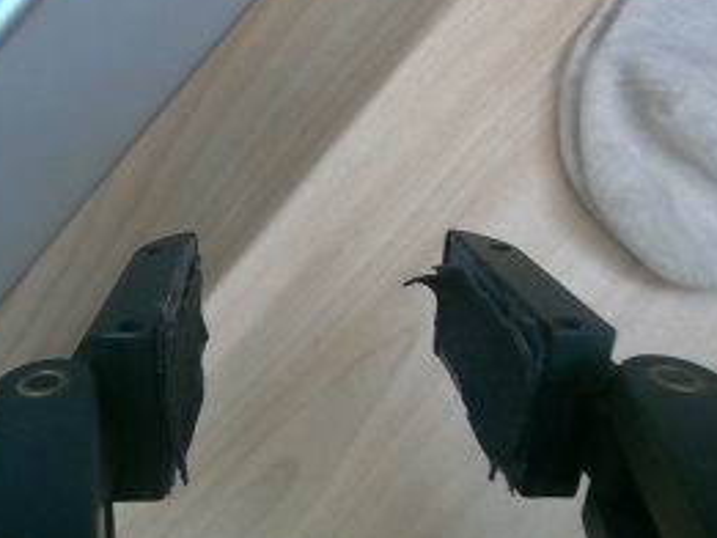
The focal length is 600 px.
Question: Can you see whether the spot at <42, 347> or the spot at <39, 72> is farther from the camera?
Answer: The spot at <42, 347>.

Question: Depth estimate for the spot at <394, 284>, please.
Answer: Approx. 167 mm.

Question: Which is nearer in depth, the spot at <454, 358> or the spot at <440, 492>?
Answer: The spot at <454, 358>.

Question: How far from the spot at <394, 284> is the spot at <39, 72>?
Answer: Approx. 101 mm.

